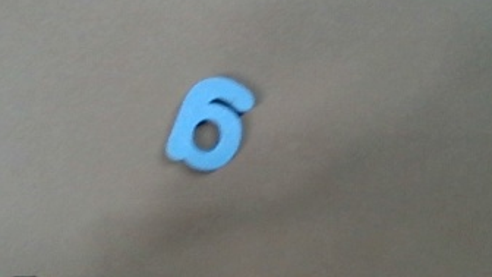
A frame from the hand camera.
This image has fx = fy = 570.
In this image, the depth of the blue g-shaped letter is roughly 20.0cm.
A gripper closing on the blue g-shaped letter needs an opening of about 2.3cm.
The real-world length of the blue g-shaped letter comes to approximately 3.3cm.
